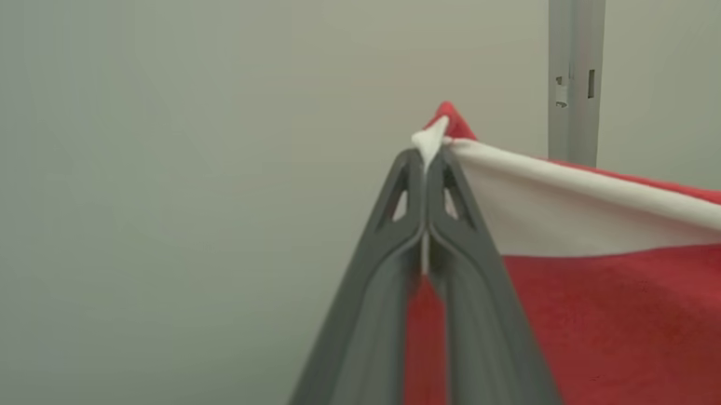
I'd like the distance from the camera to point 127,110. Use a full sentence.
Point 127,110 appears at a camera distance of 401 mm.
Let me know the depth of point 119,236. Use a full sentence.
From the viewpoint of this photo, point 119,236 is 445 mm away.
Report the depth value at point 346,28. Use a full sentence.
From the lens, point 346,28 is about 410 mm away.
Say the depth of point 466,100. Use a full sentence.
The z-distance from the camera to point 466,100 is 464 mm.
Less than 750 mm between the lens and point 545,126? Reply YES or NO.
YES
